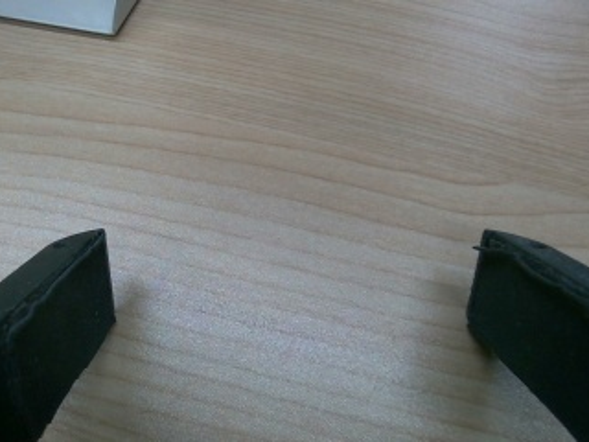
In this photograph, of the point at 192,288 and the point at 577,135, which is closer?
the point at 192,288

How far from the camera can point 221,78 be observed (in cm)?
13.3

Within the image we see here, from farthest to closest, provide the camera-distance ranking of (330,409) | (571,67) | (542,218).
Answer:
(571,67) → (542,218) → (330,409)

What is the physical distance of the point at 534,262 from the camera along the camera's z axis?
0.074 m

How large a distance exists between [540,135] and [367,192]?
6.1 centimetres

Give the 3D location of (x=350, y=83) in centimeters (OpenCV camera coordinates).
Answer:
(1.8, -4.6, 13.6)

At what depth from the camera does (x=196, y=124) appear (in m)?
0.124

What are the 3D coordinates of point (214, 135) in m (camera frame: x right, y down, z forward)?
(-0.025, -0.027, 0.122)

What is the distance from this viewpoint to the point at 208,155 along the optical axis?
0.390 feet

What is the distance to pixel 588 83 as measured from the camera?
5.68 inches

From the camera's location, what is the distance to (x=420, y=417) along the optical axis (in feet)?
0.305

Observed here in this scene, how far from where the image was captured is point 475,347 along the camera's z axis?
0.332ft

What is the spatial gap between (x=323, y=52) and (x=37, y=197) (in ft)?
0.342

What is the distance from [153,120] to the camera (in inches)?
4.84

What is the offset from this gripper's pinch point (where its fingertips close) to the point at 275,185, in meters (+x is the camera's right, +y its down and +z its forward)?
(-0.003, -0.017, 0.004)

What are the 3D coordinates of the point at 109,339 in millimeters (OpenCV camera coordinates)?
(-45, 29, 93)

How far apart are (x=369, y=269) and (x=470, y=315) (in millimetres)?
26

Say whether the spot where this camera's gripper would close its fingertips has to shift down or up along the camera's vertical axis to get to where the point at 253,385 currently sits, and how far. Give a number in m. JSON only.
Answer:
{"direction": "down", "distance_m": 0.032}

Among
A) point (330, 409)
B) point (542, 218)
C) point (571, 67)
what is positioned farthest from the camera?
point (571, 67)

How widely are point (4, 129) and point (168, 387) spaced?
3.76 inches

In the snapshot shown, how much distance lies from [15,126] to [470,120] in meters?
0.144

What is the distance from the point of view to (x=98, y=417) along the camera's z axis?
0.086 m

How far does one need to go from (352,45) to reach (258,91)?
40 millimetres

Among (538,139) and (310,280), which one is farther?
(538,139)

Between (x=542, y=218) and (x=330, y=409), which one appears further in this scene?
(x=542, y=218)

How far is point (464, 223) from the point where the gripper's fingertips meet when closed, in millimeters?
50

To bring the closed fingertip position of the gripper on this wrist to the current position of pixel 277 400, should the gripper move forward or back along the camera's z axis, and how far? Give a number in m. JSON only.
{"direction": "back", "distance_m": 0.021}
